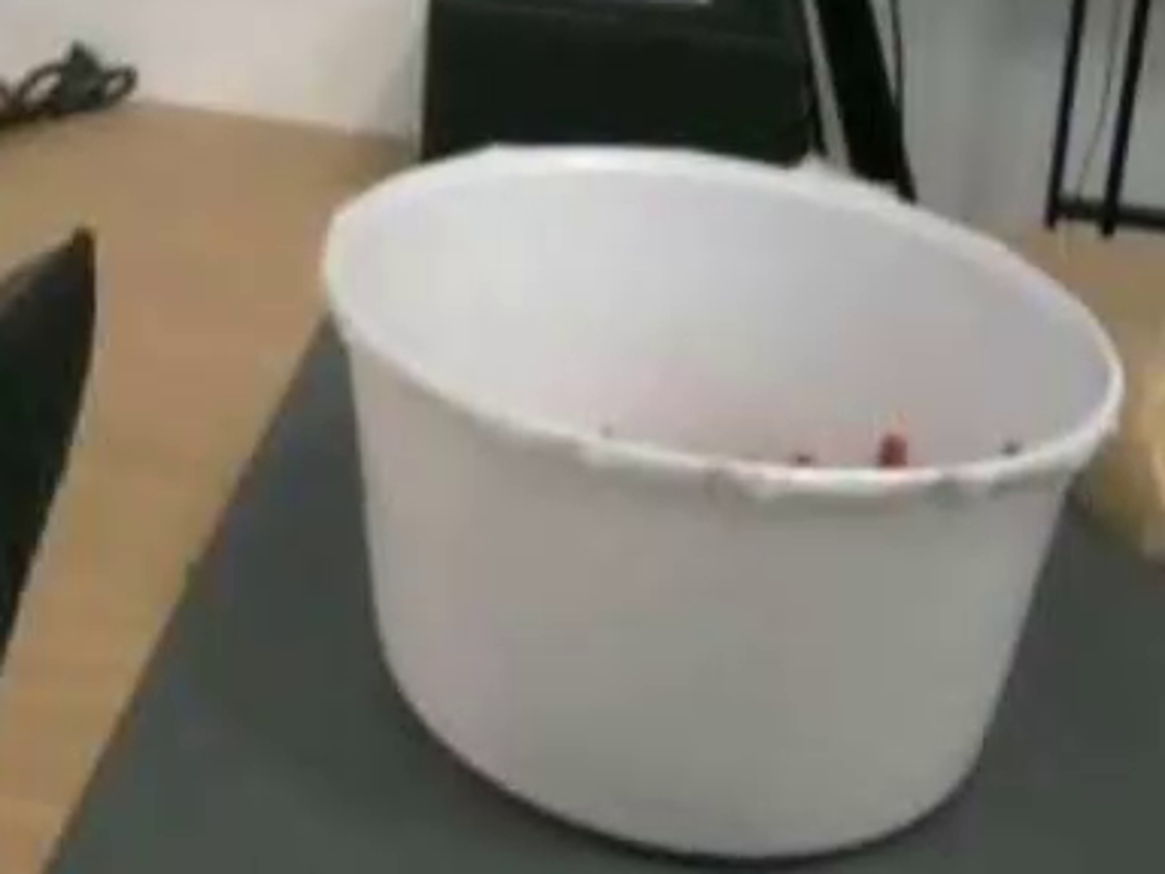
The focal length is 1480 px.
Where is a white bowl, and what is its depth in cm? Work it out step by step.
Position in the image: (714, 647)
Endpoints: (350, 351), (1020, 626)
Span in pixels = sqrt((1020 - 350)^2 + (626 - 351)^2) = 724 px
True span ≈ 17.9 cm
Depth = focal length * true span / span in pixels = 1480 * 17.9 / 724 = 36.6 cm
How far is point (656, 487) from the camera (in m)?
0.330
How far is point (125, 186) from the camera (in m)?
0.776
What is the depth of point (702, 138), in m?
0.777
